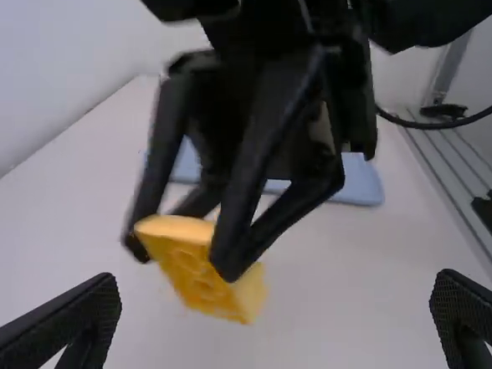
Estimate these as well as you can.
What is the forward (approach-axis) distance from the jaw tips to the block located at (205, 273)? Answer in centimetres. 1.1 centimetres.
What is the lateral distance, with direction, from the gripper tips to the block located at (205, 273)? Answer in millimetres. 23 millimetres left.
